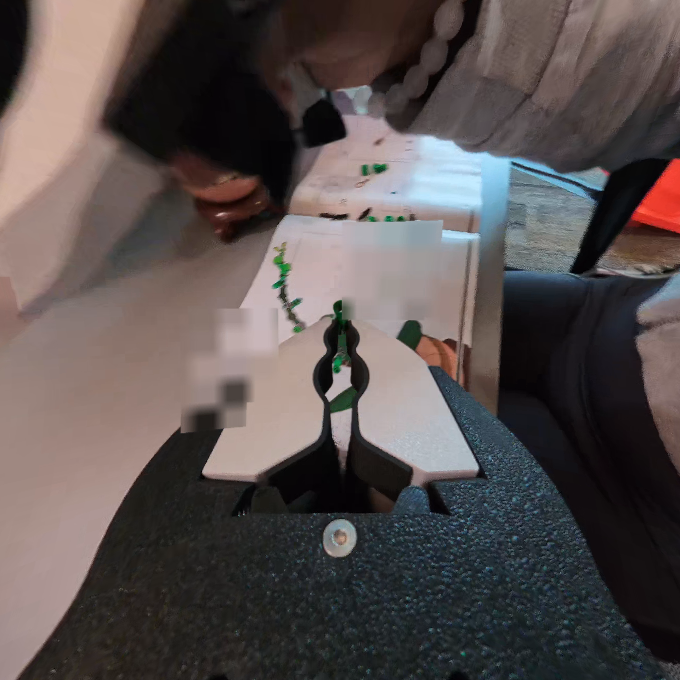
What is the depth value of the booklet @ (312,279), in centimeters? Answer in JSON.
=> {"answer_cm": 23.8}
What's the depth of point (499,451) in this frame, in centimeters? Answer in JSON.
=> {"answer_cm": 6.8}
the camera and point (69,441) more than 38cm apart? Answer in JSON.
=> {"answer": false}
Range to point (216,528), in centimeters? Answer in JSON.
=> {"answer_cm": 5.1}
What depth does the camera see point (197,181) at, in centimeters? Answer in JSON.
=> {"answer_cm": 8.6}
what's the real distance the booklet @ (312,279) to point (667,351)
Use centimeters. Answer in JSON.
=> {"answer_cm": 27.3}
